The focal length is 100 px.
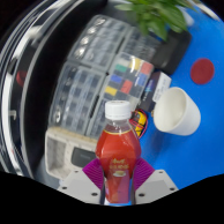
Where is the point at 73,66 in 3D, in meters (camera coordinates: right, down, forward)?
(-0.154, -0.179, 0.347)

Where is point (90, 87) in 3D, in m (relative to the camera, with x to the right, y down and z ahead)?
(-0.084, -0.097, 0.381)

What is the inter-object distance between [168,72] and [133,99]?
0.16 meters

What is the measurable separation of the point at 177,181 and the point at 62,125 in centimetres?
45.1

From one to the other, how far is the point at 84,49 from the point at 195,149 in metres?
0.48

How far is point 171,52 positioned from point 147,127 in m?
0.28

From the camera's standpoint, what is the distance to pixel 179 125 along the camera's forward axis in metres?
0.14

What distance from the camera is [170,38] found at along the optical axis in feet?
0.71

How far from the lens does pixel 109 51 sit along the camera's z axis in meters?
0.35

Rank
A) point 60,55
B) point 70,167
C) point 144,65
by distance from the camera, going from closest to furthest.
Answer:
1. point 144,65
2. point 60,55
3. point 70,167

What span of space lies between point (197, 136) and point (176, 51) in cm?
25.4

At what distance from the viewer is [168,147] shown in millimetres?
223

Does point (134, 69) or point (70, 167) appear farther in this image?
point (70, 167)

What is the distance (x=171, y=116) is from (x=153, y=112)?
94 millimetres

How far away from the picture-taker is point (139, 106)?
35.3 cm

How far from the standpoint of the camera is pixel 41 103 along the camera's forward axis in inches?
14.69

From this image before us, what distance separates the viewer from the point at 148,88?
0.33 meters

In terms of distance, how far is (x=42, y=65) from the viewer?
10.02 inches

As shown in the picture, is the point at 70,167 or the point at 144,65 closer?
the point at 144,65

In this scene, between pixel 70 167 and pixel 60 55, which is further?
pixel 70 167

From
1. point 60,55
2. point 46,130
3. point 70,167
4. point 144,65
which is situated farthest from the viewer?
point 46,130

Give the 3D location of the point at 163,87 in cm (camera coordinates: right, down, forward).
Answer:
(16.2, -8.1, 28.5)

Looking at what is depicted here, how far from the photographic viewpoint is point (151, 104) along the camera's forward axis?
0.29m
